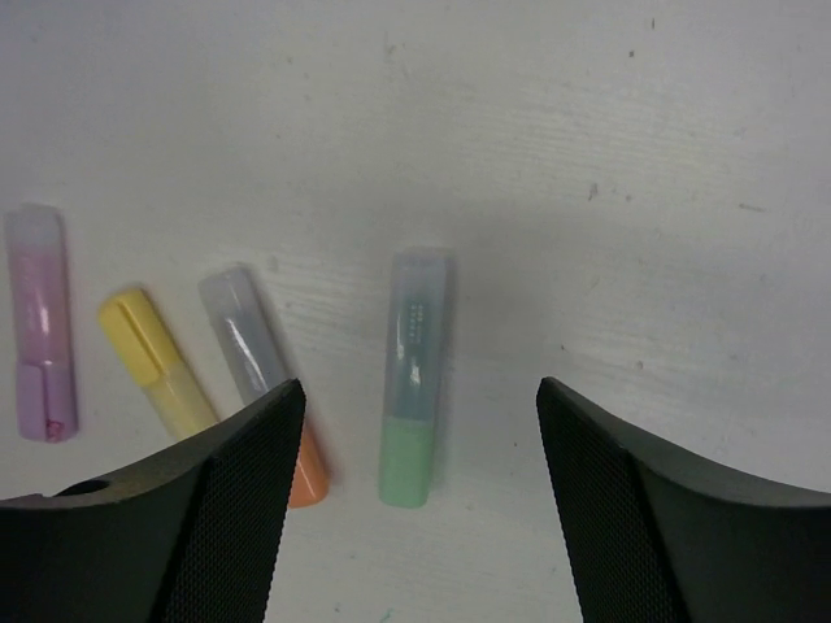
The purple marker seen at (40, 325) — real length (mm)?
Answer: 118
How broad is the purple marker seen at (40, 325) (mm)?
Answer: 26
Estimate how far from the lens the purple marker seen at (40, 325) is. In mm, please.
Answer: 248
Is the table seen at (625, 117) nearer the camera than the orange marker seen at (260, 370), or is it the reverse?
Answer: table
